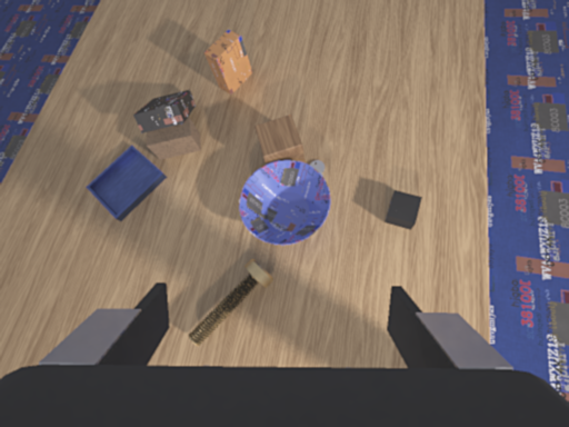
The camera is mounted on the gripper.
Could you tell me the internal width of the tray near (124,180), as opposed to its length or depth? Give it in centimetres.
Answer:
7.3
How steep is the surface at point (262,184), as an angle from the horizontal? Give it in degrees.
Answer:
54
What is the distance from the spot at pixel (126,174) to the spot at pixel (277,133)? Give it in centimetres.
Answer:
25.0
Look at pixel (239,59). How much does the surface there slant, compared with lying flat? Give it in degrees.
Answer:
90
